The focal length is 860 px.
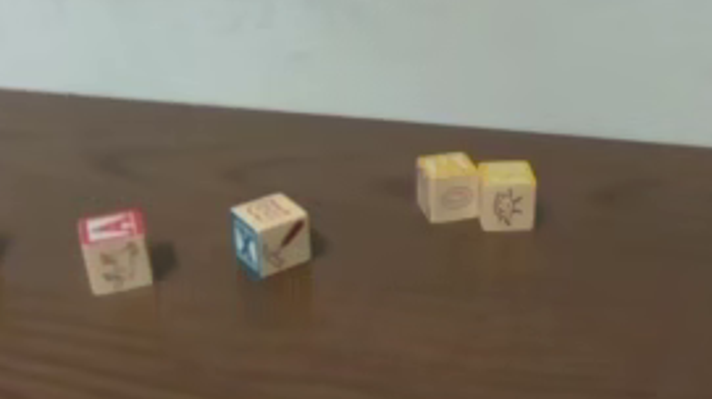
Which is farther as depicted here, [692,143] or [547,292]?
[692,143]

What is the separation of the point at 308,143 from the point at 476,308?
0.713 feet

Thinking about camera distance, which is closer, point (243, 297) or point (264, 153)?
point (243, 297)

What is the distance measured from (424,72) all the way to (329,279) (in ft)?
0.68

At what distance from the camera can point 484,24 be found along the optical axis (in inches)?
22.05

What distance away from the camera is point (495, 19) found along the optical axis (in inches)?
21.90

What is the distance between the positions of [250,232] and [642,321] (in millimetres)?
200

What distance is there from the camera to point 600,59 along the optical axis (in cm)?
54.6

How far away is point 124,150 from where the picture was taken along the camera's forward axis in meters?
0.59

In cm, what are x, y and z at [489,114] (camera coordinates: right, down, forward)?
(9.4, -5.9, 58.8)

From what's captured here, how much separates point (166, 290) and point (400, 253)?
4.72 inches

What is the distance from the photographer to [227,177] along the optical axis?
21.57 inches

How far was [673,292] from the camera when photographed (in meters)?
0.41

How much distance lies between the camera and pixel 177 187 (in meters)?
0.54

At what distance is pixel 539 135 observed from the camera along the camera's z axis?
589 mm

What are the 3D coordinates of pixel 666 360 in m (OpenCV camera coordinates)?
(0.141, 0.073, 0.369)

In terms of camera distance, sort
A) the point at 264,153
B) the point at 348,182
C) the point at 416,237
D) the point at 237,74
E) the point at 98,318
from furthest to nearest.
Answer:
the point at 237,74 > the point at 264,153 > the point at 348,182 > the point at 416,237 > the point at 98,318

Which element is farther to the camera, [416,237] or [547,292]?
[416,237]

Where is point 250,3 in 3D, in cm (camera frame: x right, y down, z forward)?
(-6.8, -13.3, 60.5)

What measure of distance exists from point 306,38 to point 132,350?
28.1 centimetres

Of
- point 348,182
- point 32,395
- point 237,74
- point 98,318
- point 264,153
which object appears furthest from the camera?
point 237,74

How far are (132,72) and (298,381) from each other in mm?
362

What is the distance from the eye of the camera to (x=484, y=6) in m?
0.56
